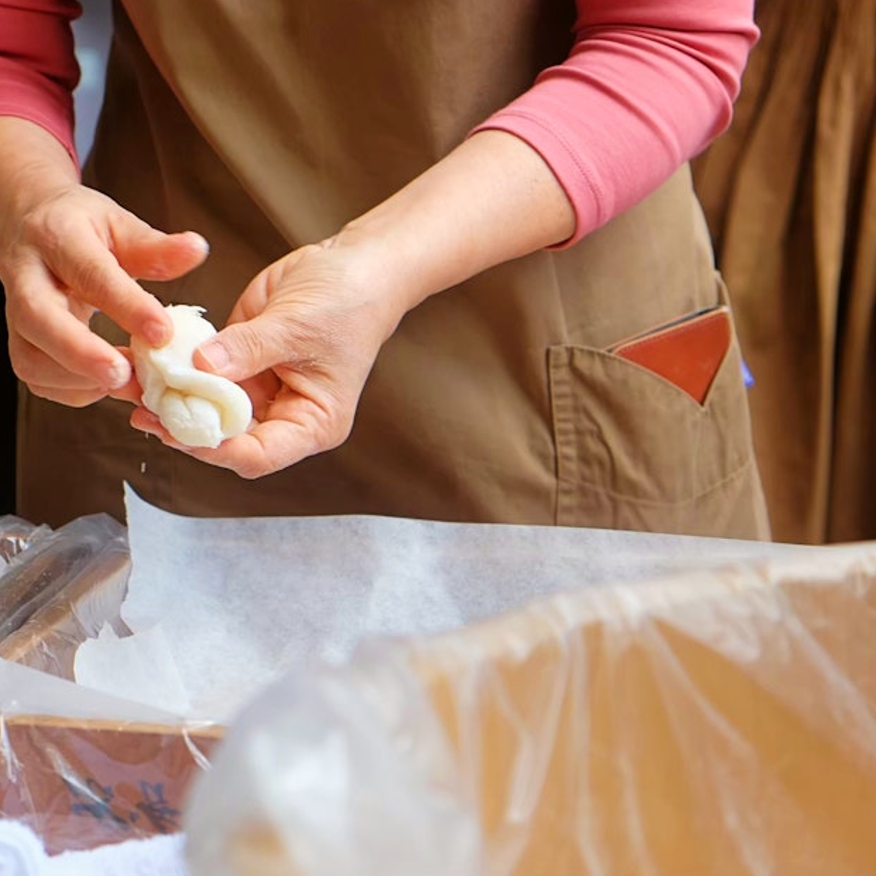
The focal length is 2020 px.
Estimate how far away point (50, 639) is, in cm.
108.9
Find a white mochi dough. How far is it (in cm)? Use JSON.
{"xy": [189, 385], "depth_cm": 108.9}
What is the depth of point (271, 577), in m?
1.175
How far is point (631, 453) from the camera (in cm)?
127.0
